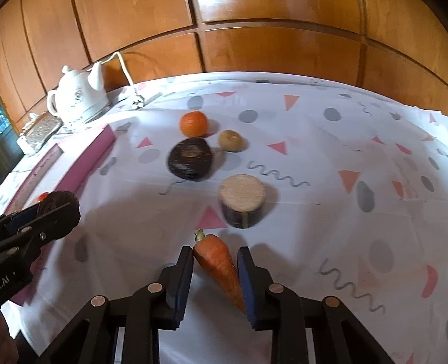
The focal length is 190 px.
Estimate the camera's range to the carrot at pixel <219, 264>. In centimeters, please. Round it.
11 cm.
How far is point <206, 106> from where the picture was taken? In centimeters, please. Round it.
31 cm.
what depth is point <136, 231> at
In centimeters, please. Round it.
15 cm.
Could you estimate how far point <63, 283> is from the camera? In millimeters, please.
113 mm.
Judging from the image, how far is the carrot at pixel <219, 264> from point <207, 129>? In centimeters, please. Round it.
19 cm.
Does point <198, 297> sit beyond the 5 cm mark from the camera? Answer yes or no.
Yes.
